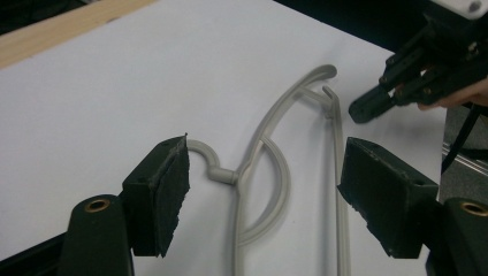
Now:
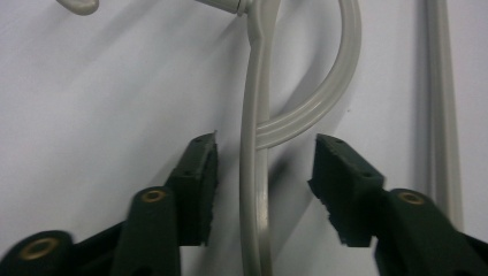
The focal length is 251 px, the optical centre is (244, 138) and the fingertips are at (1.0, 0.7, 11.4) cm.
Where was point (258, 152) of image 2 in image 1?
[239, 249]
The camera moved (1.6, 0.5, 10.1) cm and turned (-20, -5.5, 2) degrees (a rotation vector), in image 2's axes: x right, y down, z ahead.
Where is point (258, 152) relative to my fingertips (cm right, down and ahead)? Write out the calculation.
In image 1: (239, 249)
Lens distortion: small, but there's too little parallax to triangulate reliably
Depth: about 9.1 cm
Right of the camera = (x - centre x) * depth / focal length = (258 - 244) * 9.1 / 251 = 0.5 cm
Down from the camera = (y - centre y) * depth / focal length = (152 - 138) * 9.1 / 251 = 0.5 cm
Offset = (right, down, depth) - fingertips = (0.5, 0.5, 9.1) - (1.0, 0.7, 11.4) = (-0.5, -0.2, -2.3) cm
Is that point where the fingertips would close? yes
